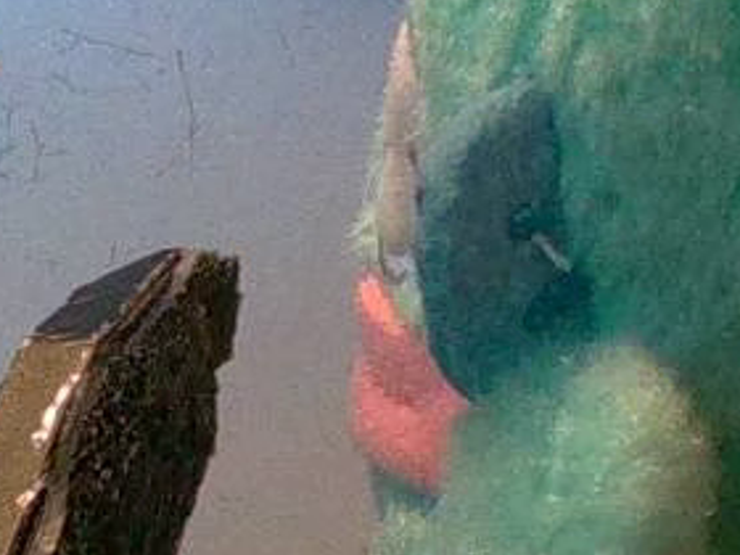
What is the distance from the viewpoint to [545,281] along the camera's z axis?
76 mm

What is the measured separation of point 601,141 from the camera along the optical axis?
0.071 m

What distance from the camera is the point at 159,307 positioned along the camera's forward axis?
0.318ft

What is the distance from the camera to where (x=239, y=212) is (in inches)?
10.54

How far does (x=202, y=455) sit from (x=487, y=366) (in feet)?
0.139

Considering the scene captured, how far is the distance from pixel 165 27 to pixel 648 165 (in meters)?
0.210

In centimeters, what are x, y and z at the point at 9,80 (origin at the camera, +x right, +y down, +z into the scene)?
(-8.8, -4.8, 26.0)

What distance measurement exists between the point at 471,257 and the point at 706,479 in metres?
0.022

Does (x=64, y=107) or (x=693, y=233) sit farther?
(x=64, y=107)

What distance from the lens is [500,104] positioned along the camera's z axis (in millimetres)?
73

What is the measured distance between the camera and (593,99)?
0.071 m

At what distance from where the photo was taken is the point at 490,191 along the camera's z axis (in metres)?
0.074

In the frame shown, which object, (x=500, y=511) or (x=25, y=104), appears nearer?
(x=500, y=511)

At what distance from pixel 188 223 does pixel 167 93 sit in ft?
0.107

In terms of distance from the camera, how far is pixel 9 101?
261 millimetres

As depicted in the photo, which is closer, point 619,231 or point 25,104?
point 619,231

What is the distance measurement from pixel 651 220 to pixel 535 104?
0.44 inches

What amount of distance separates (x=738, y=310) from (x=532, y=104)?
0.065 feet

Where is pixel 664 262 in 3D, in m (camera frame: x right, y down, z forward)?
(0.020, -0.001, 0.072)

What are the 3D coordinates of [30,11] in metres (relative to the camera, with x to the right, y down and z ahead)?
(-0.083, -0.065, 0.258)

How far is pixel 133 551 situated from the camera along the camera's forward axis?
8.9cm
